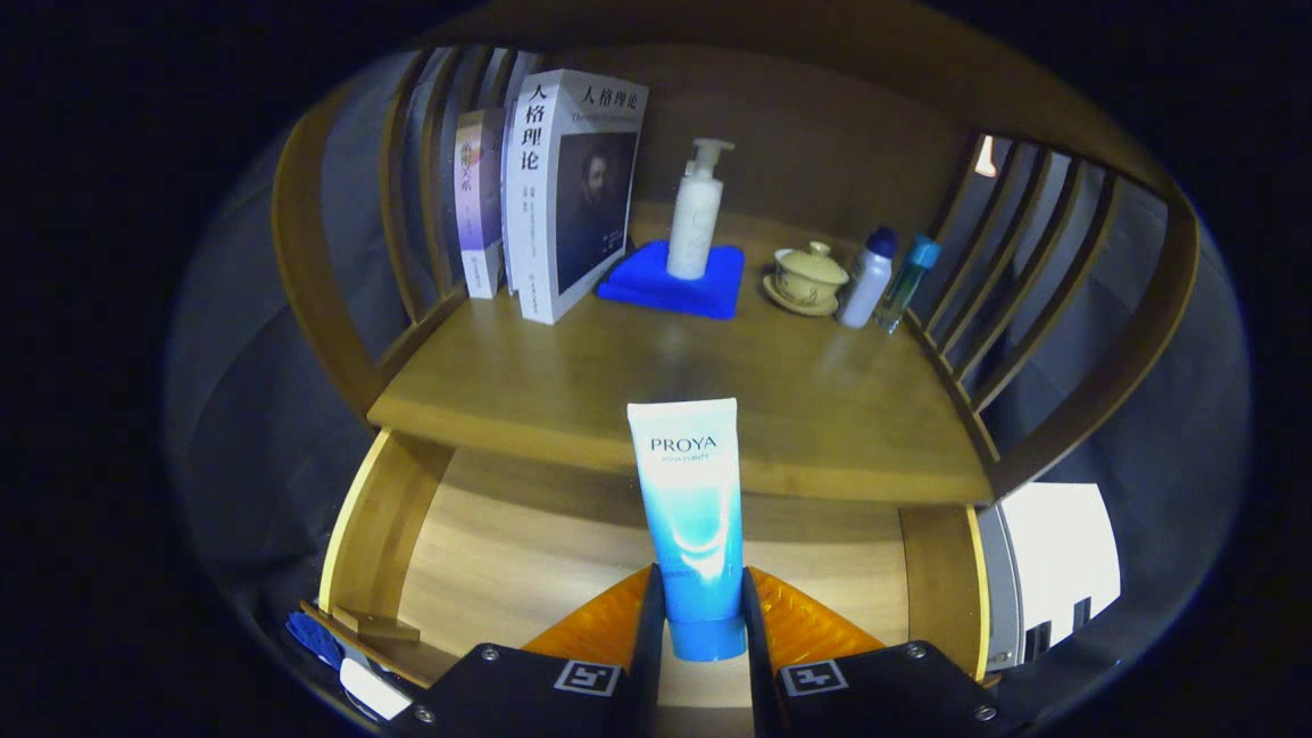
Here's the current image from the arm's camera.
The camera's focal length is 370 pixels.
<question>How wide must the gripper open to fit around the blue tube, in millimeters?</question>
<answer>32mm.</answer>
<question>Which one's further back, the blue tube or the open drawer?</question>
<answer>The open drawer.</answer>
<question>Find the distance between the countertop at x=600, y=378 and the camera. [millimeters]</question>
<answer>274mm.</answer>
